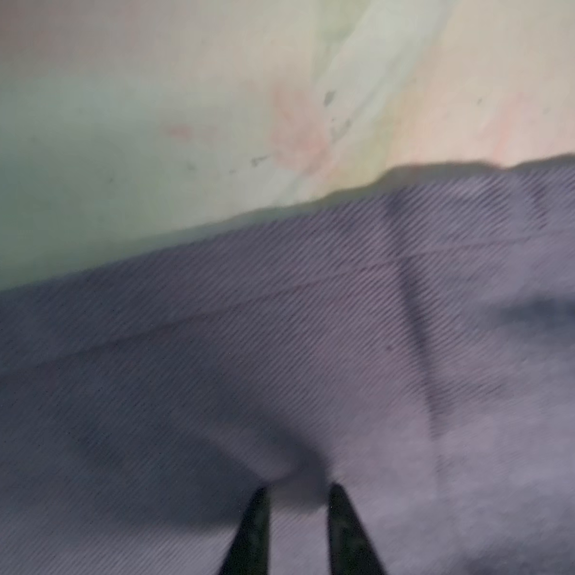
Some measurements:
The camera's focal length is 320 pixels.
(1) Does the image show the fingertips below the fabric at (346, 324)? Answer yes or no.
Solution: yes
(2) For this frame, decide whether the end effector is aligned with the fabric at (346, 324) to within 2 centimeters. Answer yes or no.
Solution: no
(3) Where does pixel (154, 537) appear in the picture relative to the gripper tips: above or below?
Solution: below
